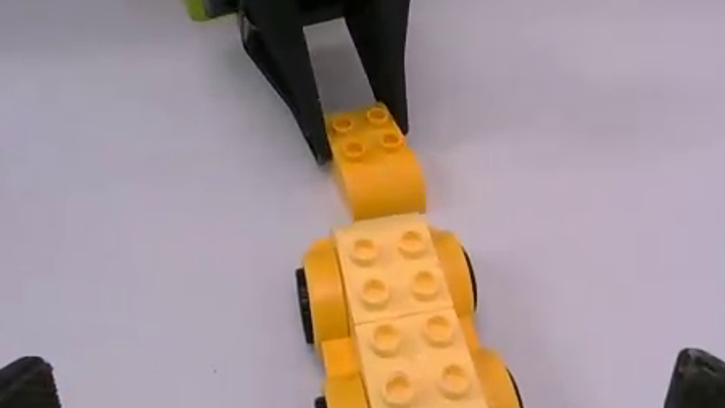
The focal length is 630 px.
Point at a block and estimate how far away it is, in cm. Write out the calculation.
Location: (377, 173)
Edges: (335, 172), (413, 155)
Apparent span = √((413 - 335)² + (172 - 155)²) = 80 px
True span ≈ 3.3 cm
Depth = focal length × true span / apparent span = 630 × 3.3 / 80 = 26.0 cm
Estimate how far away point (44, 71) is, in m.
0.34
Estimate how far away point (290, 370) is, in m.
0.22
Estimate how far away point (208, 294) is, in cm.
24.2
